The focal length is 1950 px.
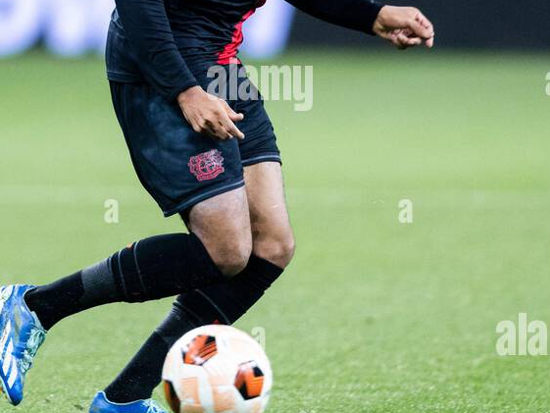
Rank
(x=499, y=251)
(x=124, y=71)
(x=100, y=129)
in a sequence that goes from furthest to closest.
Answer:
(x=100, y=129) → (x=499, y=251) → (x=124, y=71)

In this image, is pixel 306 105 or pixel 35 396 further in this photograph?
pixel 306 105

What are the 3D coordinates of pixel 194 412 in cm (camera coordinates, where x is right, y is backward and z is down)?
(-24, -572, 60)

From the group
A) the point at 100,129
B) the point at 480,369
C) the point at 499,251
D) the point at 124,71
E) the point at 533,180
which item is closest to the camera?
the point at 124,71

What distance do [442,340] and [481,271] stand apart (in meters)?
1.59

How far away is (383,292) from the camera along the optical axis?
8611mm

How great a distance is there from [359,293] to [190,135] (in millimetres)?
2889

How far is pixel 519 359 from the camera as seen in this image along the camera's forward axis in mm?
7285

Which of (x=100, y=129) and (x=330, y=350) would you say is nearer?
(x=330, y=350)

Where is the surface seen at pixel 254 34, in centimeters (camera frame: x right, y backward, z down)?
(-21, -1987, -175)

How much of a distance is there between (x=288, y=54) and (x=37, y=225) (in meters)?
10.3

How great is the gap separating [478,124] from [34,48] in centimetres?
685

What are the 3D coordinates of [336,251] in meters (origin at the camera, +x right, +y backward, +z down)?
(0.31, -9.74, 0.22)

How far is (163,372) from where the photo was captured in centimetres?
586

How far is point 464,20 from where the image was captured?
807 inches

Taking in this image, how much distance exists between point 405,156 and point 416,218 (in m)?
2.54

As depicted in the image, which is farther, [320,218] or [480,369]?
[320,218]

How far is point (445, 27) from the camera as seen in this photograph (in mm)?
20520

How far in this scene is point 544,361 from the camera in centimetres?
723

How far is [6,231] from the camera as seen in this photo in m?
10.1

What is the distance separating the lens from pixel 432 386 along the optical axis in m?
6.80

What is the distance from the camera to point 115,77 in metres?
6.02

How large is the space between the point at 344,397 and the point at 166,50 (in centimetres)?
151
